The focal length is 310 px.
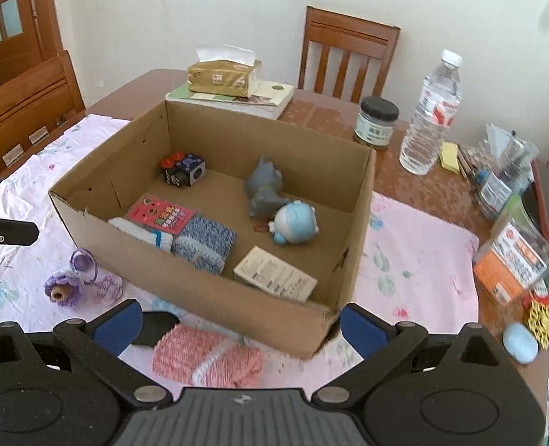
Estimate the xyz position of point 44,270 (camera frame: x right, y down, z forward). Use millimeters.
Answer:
(-277, 56, 298)

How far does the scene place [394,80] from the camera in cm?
114.8

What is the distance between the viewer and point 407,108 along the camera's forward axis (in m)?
1.205

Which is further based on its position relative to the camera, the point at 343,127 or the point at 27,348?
the point at 343,127

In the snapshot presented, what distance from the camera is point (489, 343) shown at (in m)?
0.071

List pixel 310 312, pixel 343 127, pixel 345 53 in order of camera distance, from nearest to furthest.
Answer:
pixel 310 312 < pixel 343 127 < pixel 345 53

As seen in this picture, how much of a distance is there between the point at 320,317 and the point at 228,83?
0.502 m

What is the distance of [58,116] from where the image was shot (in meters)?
0.594

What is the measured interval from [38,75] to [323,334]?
2.537 ft

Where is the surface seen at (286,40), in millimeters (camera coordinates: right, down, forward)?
(72, -800, 1195)

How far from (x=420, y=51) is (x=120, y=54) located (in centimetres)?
159.9

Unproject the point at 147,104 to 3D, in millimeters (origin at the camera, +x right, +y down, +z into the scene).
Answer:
(-265, -256, 590)

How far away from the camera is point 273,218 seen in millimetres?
370

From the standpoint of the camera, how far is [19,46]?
4.321ft

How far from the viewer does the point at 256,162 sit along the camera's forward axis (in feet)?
1.324

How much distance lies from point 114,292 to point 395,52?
4.220 feet

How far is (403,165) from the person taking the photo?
1.665 ft

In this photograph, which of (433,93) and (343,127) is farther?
(343,127)

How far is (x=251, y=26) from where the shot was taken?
119.8 cm

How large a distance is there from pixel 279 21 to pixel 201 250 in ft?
4.071

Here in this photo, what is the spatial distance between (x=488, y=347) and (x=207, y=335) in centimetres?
22.4

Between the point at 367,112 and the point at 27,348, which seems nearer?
the point at 27,348

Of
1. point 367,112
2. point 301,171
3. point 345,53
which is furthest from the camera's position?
point 345,53
